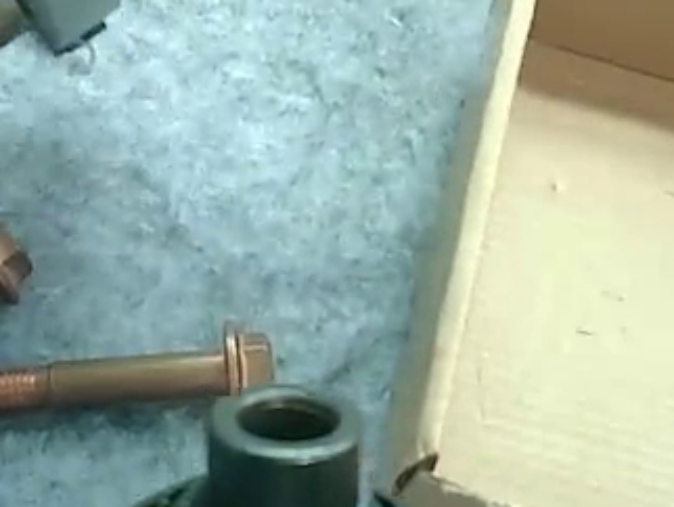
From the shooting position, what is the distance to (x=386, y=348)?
0.699 feet

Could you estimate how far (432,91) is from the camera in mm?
256

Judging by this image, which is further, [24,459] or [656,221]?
[656,221]

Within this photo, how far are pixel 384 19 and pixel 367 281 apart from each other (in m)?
0.085

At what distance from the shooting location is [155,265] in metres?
0.216

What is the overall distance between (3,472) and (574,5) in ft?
0.596

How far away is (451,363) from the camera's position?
15.4 cm

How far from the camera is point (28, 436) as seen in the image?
0.191m

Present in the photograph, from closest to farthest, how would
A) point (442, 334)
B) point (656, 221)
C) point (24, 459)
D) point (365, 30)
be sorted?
point (442, 334) → point (24, 459) → point (656, 221) → point (365, 30)

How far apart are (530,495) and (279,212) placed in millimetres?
88

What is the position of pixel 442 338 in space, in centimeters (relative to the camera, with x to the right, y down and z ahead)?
(1.8, 1.4, 15.7)

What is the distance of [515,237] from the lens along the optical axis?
233 millimetres

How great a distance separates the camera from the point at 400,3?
0.272m

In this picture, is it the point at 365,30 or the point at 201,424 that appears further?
the point at 365,30

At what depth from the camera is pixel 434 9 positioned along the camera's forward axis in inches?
10.72

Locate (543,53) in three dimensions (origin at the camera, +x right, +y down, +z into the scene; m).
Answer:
(0.057, -0.055, 0.266)

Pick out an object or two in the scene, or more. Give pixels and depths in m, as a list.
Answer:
- dark sleeve (283, 468): 0.104 m
